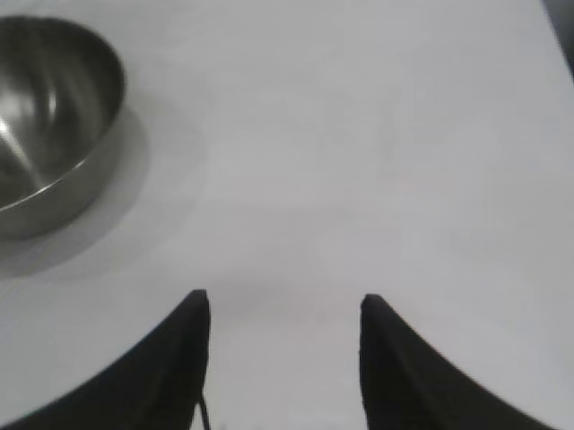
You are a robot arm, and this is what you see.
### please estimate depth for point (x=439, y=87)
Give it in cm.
Measured from the camera, point (x=439, y=87) is 48 cm away.

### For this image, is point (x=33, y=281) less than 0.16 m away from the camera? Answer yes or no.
no

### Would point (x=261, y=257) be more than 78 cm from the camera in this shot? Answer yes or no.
no

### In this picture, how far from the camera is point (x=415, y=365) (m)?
The z-distance from the camera to point (x=415, y=365) is 0.09 m.

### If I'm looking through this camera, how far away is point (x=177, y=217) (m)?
The camera sees point (x=177, y=217) at a depth of 0.39 m.

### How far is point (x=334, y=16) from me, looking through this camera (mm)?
Seen from the camera, point (x=334, y=16) lies at a depth of 551 mm.

